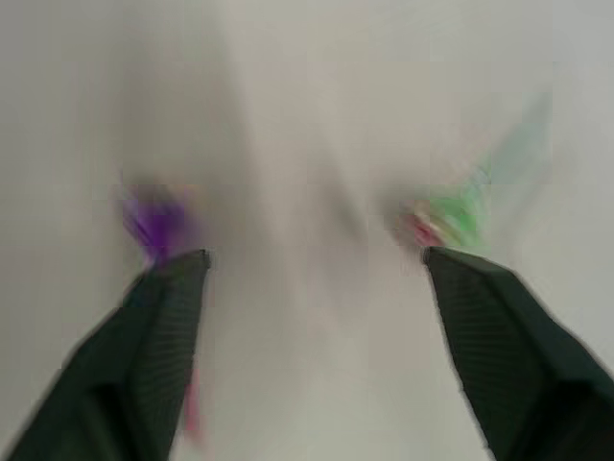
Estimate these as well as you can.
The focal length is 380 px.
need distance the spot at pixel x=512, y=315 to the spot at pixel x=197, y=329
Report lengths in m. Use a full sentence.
A straight line from the spot at pixel x=512, y=315 to the spot at pixel x=197, y=329 would be 0.066 m long.
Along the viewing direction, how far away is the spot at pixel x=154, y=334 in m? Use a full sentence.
From where the picture was taken, the spot at pixel x=154, y=334 is about 0.063 m away.
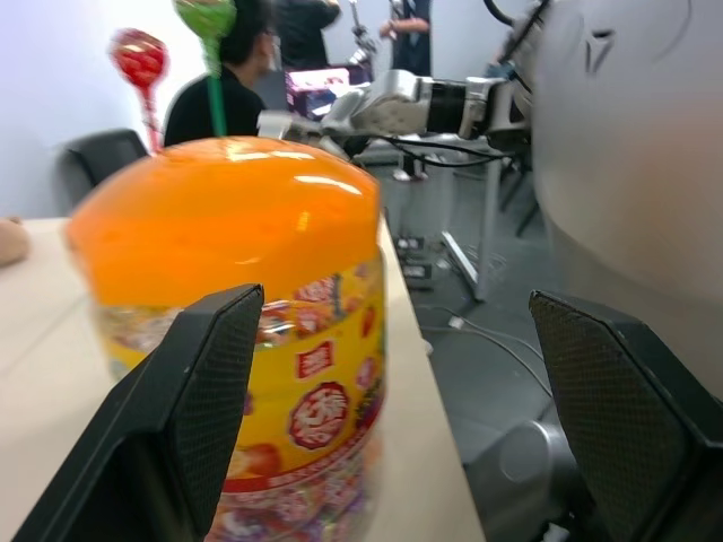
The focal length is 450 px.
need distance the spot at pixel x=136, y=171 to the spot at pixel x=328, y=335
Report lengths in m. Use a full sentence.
A straight line from the spot at pixel x=136, y=171 to the spot at pixel x=328, y=335 would be 0.104 m long.
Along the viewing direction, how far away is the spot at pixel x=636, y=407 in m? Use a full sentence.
From where the picture was taken, the spot at pixel x=636, y=407 is about 0.066 m away.
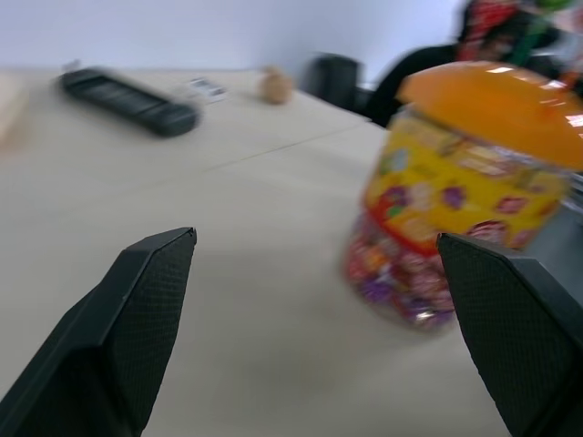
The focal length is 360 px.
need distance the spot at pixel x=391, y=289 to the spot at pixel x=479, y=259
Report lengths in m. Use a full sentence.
A straight line from the spot at pixel x=391, y=289 to the spot at pixel x=479, y=259 would be 0.192 m long.
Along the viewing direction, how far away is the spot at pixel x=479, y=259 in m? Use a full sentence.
From where the picture was taken, the spot at pixel x=479, y=259 is about 0.081 m away.
